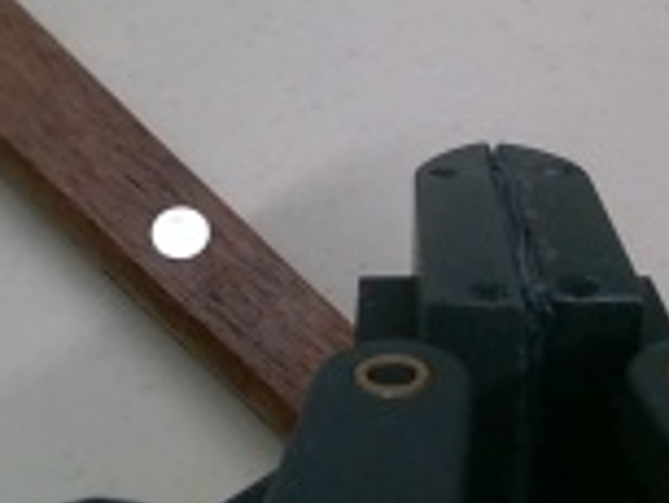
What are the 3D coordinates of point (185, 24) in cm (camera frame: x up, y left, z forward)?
(3.0, 2.0, 12.7)

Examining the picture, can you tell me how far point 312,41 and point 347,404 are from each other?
0.07 m

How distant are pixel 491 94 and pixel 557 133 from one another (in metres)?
0.01

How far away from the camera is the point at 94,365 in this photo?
0.356 feet

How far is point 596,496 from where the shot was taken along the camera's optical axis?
3.14 inches

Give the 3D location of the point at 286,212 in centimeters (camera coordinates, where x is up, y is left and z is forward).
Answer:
(0.5, 0.6, 11.9)

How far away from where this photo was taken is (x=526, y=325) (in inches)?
3.02

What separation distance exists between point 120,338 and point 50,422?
12 mm

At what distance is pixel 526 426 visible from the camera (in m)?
0.08

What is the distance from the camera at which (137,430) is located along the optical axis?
0.11 m

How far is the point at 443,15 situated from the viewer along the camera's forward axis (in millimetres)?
135

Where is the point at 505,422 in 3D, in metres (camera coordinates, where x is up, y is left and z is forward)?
(-0.014, -0.014, 0.078)

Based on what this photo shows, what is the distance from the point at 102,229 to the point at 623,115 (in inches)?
2.91

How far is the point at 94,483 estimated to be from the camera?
10.4 centimetres

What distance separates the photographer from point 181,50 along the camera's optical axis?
0.13 metres

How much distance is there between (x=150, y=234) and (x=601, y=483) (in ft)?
0.18

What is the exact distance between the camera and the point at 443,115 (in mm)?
128
